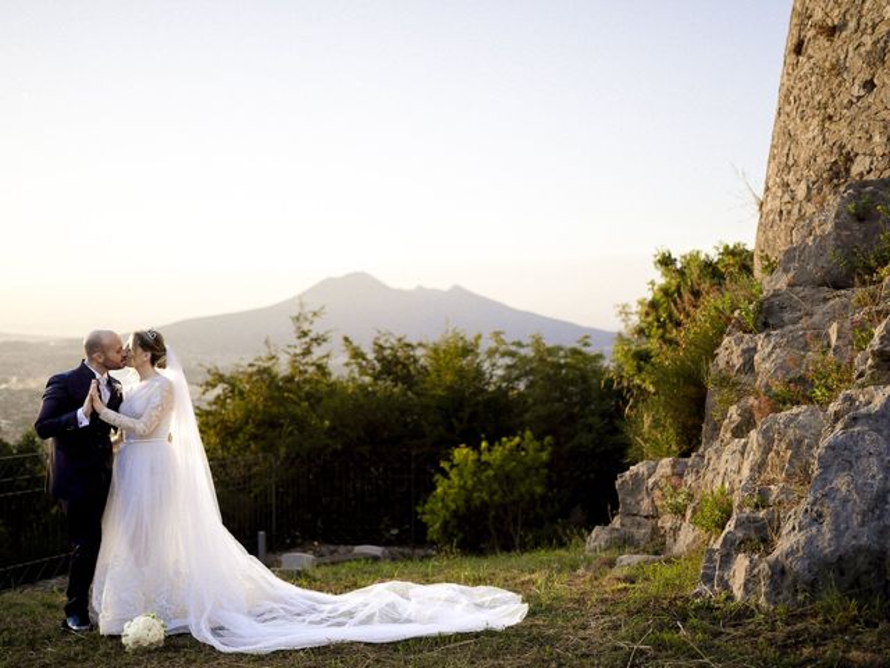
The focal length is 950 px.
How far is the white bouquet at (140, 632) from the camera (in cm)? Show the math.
Endpoints: (121, 634), (166, 634)
Actual span ≈ 33.8 cm
Span in the image = 166 - 121 = 45 px
Distance = focal length · actual span / span in the image = 950 · 33.8 / 45 = 713.6 cm
